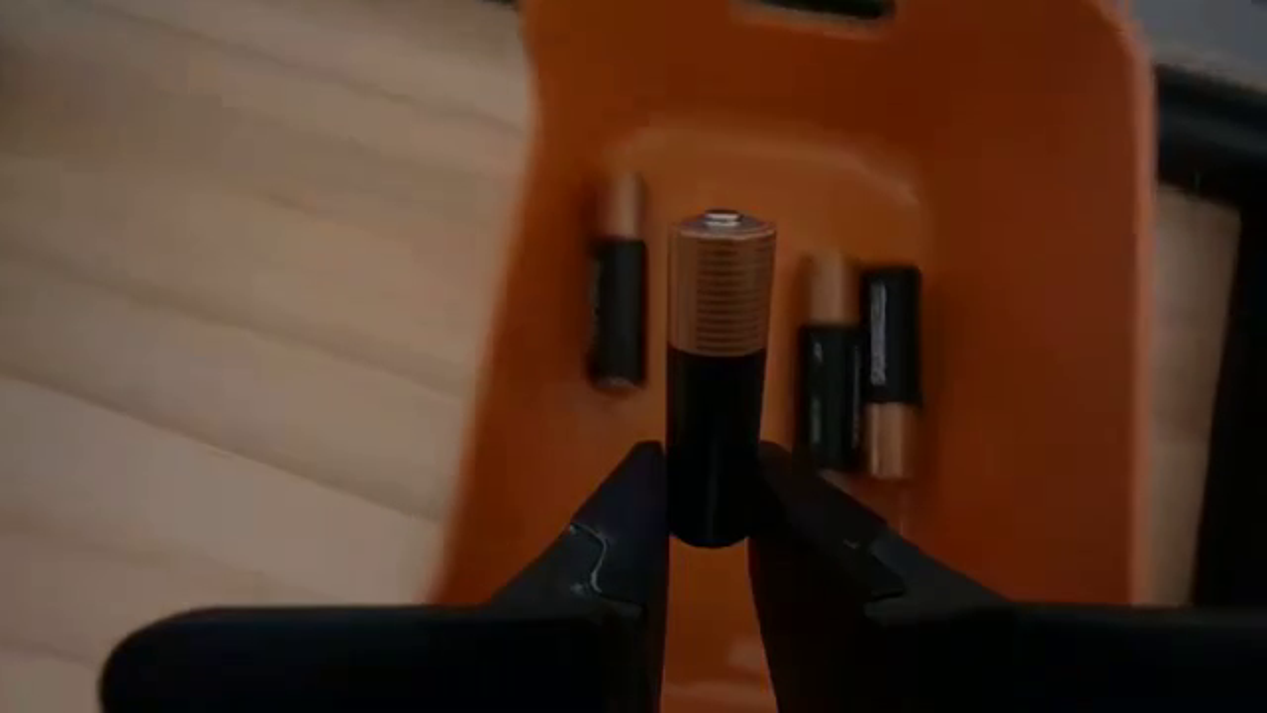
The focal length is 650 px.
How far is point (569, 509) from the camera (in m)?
0.148
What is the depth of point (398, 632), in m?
0.035
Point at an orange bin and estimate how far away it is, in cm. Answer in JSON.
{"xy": [931, 135], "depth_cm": 14.7}
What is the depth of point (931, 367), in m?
0.145
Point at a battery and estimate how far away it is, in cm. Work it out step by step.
Location: (618, 246)
Edge pixels: (615, 391), (623, 173)
Apparent size = √((623 - 615)² + (391 - 173)²) = 218 px
True size ≈ 5.3 cm
Distance = focal length · true size / apparent size = 650 · 5.3 / 218 = 15.8 cm
